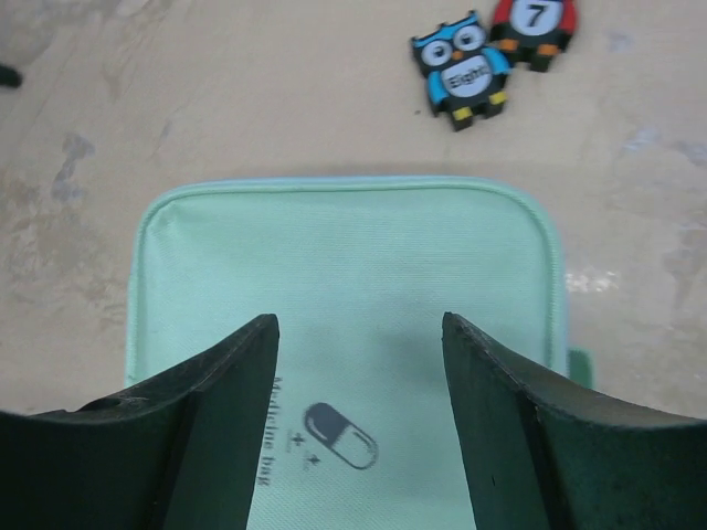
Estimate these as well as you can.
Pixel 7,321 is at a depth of 35.2cm.
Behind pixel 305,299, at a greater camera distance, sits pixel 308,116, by 10.3cm.
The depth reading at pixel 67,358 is 33.9cm.
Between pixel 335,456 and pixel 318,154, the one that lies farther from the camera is pixel 318,154.
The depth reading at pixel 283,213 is 22.5cm.
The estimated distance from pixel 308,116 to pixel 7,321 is 29.8cm.
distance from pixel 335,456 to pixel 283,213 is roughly 12.3cm
